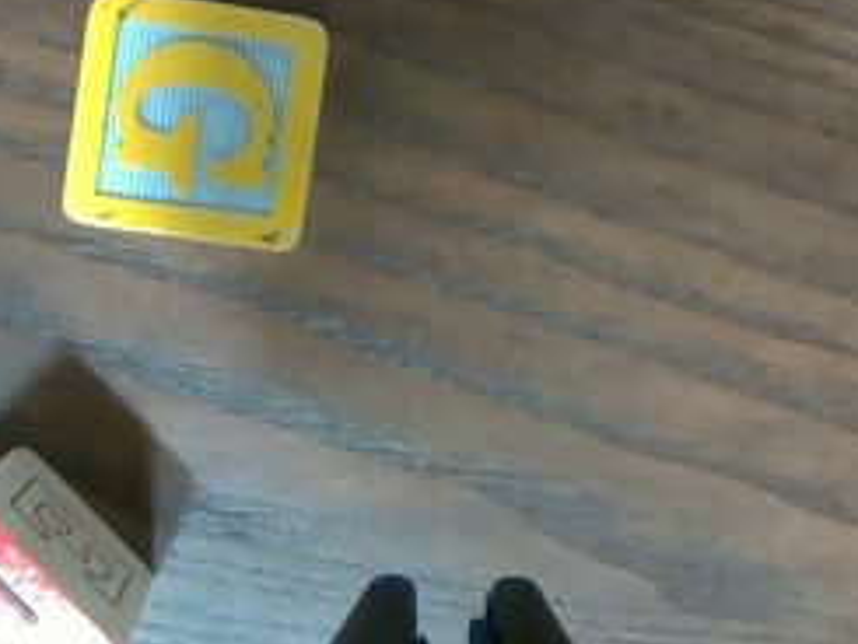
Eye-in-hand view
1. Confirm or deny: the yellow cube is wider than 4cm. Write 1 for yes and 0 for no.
0
